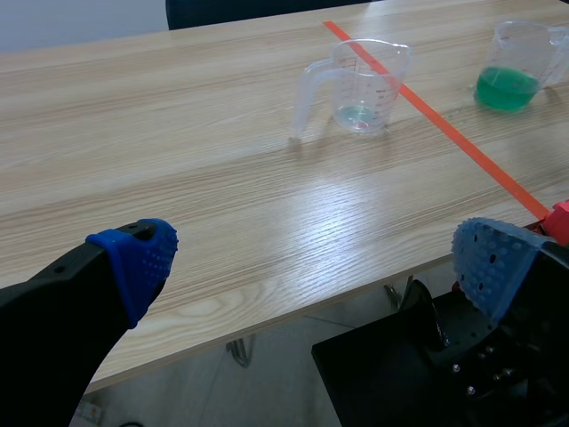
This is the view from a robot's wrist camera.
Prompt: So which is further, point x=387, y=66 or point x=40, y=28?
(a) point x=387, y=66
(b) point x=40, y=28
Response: b

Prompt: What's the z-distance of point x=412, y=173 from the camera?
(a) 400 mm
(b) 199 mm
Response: a

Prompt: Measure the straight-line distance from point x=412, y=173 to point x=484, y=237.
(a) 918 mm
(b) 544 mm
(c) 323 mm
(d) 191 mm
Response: c

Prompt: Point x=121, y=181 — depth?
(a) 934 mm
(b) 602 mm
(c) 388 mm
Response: c

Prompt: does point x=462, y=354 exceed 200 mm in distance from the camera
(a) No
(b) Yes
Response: b

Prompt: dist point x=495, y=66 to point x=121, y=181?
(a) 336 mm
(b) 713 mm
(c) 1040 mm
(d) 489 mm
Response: d

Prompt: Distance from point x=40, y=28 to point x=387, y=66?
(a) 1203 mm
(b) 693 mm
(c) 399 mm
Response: b

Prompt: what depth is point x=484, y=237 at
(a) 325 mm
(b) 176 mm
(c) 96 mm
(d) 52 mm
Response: c

